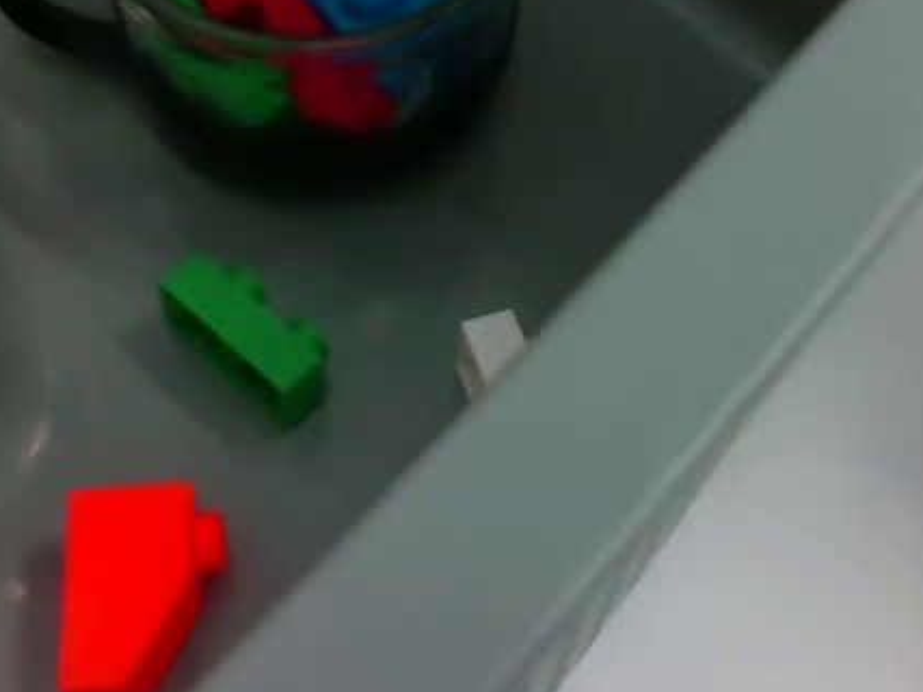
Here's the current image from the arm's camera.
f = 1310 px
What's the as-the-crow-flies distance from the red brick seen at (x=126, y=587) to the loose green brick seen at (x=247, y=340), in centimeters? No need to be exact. 4 centimeters
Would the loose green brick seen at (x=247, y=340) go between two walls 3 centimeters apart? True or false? true
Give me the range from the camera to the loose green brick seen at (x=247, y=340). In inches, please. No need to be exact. 8 inches
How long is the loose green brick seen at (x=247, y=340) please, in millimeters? 32 millimeters
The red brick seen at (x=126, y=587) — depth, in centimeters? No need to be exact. 19 centimeters
